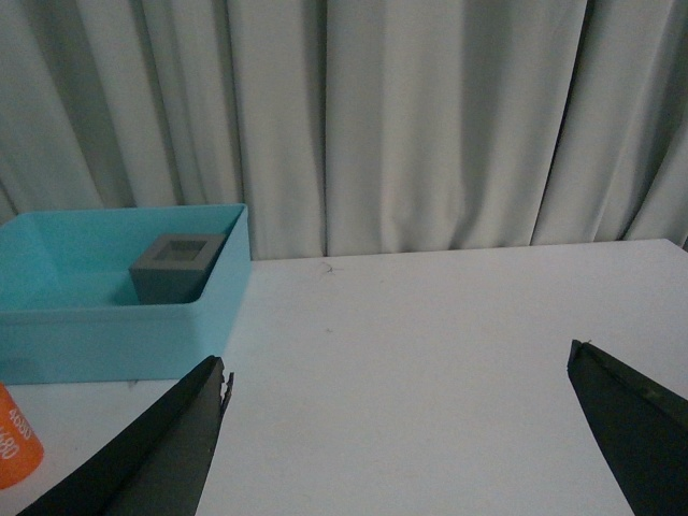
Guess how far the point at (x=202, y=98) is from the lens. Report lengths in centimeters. Roughly 50.9 centimeters.
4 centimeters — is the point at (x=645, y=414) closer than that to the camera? No.
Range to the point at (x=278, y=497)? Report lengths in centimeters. Somewhere near 34.1 centimeters.
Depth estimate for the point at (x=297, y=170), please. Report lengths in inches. It's about 22.7 inches away.
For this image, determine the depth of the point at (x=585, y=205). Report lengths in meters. Around 0.625 meters.
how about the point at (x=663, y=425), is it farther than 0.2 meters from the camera No.
